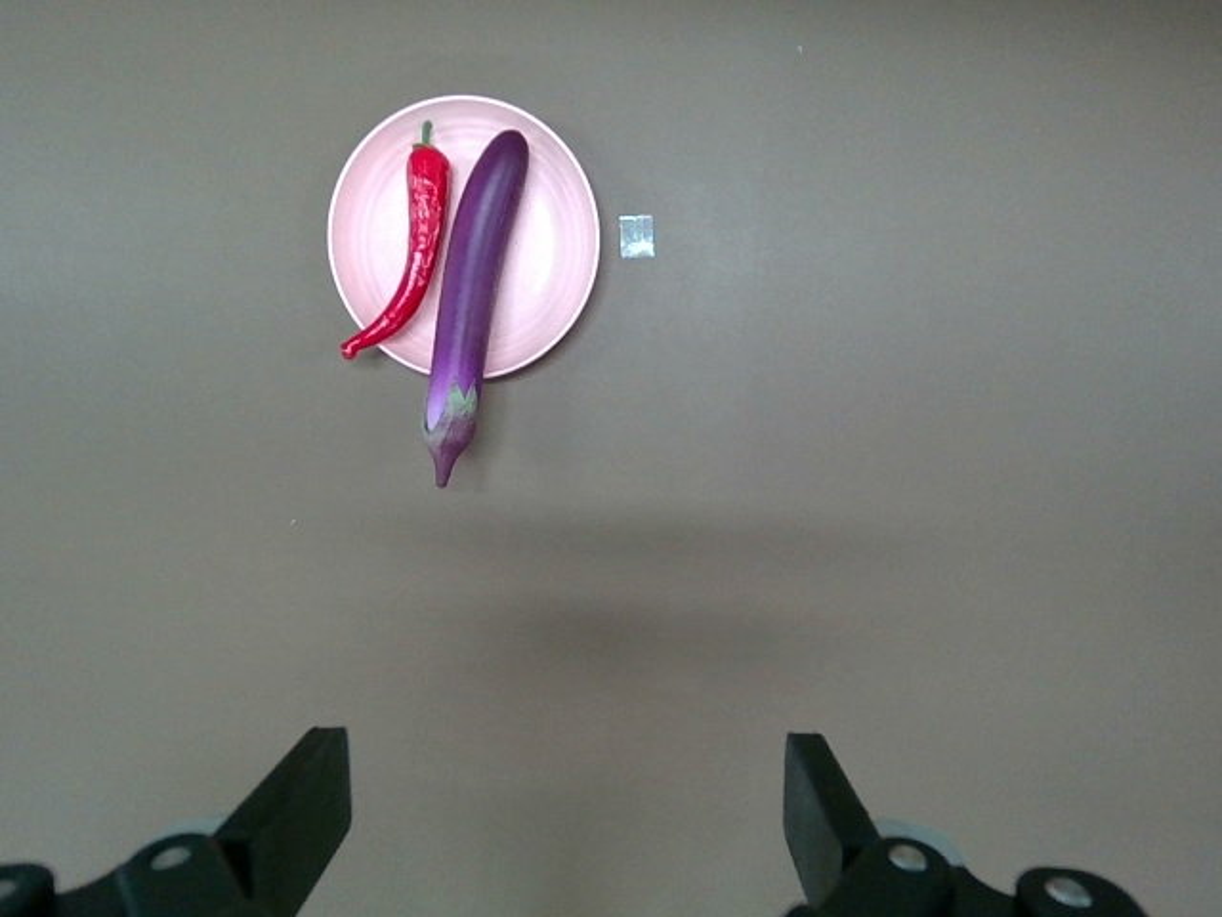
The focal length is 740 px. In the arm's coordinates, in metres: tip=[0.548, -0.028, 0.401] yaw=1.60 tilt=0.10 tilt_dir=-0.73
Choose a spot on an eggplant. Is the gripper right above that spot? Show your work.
Eggplant: pixel (489, 199)
Where the gripper would land: (641, 461)
Error right in the image ≈ -0.100 m
Error up in the image ≈ 0.188 m
Image right, in the arm's axes = (cos(yaw), sin(yaw)) = (cos(1.60), sin(1.60)) = (-0.029, 1.000)
Image up, in the arm's axes = (-sin(yaw), cos(yaw)) = (-1.000, -0.029)
Move = error right × image right + error up × image up = -0.100 × (-0.029, 1.000) + 0.188 × (-1.000, -0.029) = (-0.185, -0.105) m
New position = tip + move = (0.548, -0.028) + (-0.185, -0.105) = (0.363, -0.133) m
Distance to move = √((-0.185)² + (-0.105)²) = 0.213 m
Lined up (within 0.02 m)? 0.213 ≥ 0.02, so no
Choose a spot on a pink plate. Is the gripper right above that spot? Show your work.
Pink plate: pixel (548, 272)
Where the gripper would land: (641, 461)
Error right in the image ≈ -0.065 m
Error up in the image ≈ 0.141 m
Image right, in the arm's axes = (cos(yaw), sin(yaw)) = (cos(1.60), sin(1.60)) = (-0.029, 1.000)
Image up, in the arm's axes = (-sin(yaw), cos(yaw)) = (-1.000, -0.029)
Move = error right × image right + error up × image up = -0.065 × (-0.029, 1.000) + 0.141 × (-1.000, -0.029) = (-0.139, -0.069) m
New position = tip + move = (0.548, -0.028) + (-0.139, -0.069) = (0.409, -0.097) m
Distance to move = √((-0.139)² + (-0.069)²) = 0.155 m
Lined up (within 0.02 m)? 0.155 ≥ 0.02, so no
